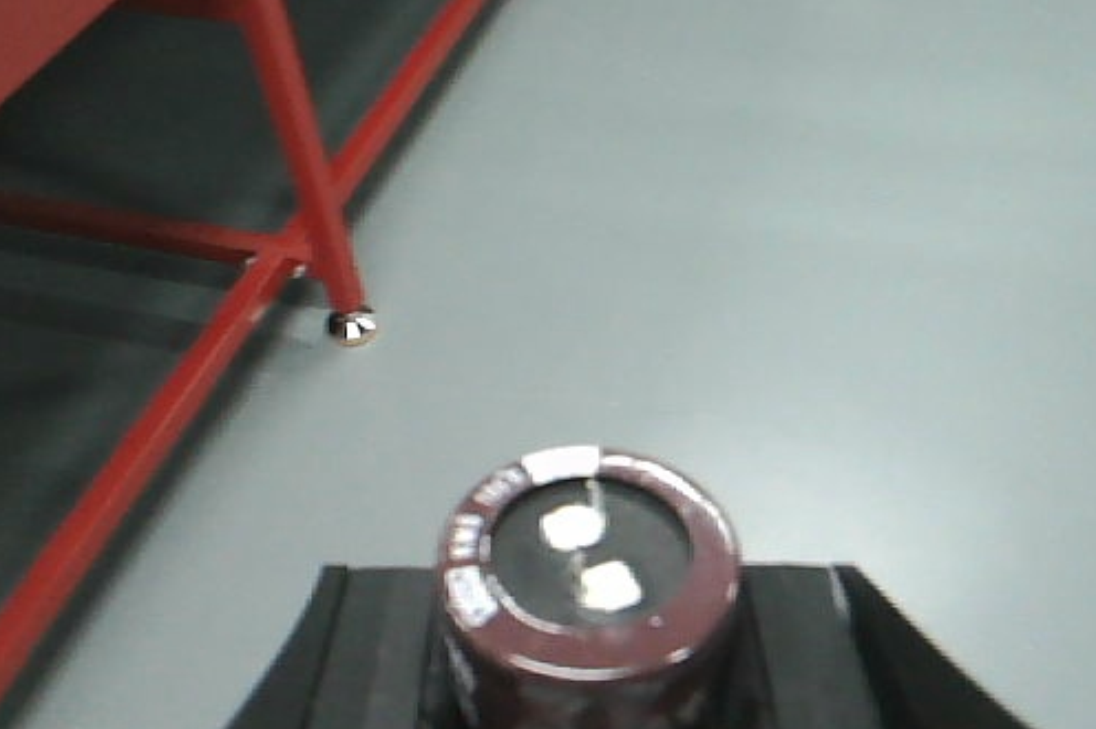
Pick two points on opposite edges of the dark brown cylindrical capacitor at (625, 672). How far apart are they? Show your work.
Physical size: about 2.9 cm
Edges: (447, 672), (723, 672)
Size in pixels = 723 - 447 = 276 px
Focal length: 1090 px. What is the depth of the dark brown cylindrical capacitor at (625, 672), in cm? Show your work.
Depth = focal length * physical size / size in pixels = 1090 * 2.9 / 276 = 11.5 cm
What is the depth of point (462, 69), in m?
2.059
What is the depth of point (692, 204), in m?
1.764
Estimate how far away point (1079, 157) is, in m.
1.782
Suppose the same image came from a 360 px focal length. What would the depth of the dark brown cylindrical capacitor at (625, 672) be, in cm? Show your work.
Depth = focal length * physical size / size in pixels = 360 * 2.9 / 276 = 3.8 cm
